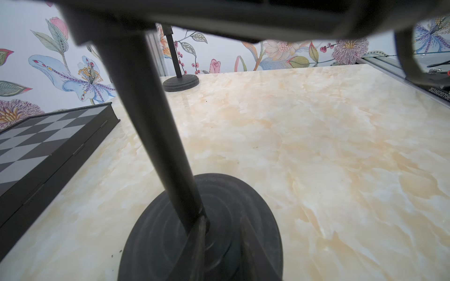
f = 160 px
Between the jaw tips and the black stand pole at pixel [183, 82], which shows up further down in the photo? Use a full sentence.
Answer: In the photo, the jaw tips appear further down.
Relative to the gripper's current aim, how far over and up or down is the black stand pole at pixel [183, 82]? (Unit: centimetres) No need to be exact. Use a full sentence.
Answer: The gripper is lined up with the black stand pole at pixel [183, 82] once it moves 11 centimetres left and 1 centimetre up.
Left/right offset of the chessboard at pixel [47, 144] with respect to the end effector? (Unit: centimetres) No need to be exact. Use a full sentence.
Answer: The left/right gap between the gripper fingers and the chessboard at pixel [47, 144] measures 22 centimetres left.
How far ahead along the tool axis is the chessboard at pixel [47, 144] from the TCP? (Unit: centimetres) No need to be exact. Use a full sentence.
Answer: The forward distance from the fingertips along the approach axis to the chessboard at pixel [47, 144] is 11 centimetres.
